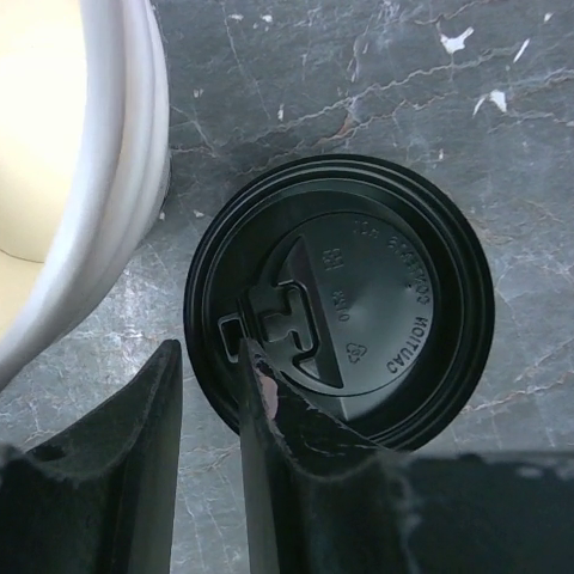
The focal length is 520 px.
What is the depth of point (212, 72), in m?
0.182
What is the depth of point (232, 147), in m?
0.185
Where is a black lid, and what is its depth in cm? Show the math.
Pixel: (339, 272)
Endpoints: (188, 280), (493, 315)
Apparent size = sqrt((493 - 188)^2 + (315 - 280)^2) = 307 px
Actual size ≈ 9.5 cm
Distance from the camera = focal length * actual size / apparent size = 520 * 9.5 / 307 = 16.1 cm
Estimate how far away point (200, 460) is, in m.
0.203
